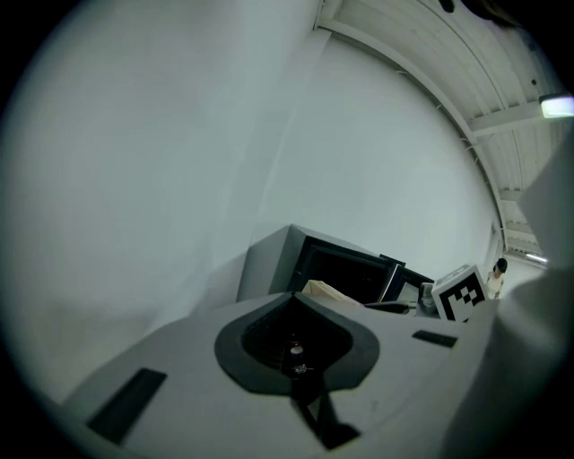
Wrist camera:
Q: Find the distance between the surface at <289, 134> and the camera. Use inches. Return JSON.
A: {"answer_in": 25.6}
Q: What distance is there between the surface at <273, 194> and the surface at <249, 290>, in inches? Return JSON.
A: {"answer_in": 22.7}
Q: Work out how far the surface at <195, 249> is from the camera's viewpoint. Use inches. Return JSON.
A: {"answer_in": 16.8}
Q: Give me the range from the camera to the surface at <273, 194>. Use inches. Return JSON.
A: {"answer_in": 27.0}
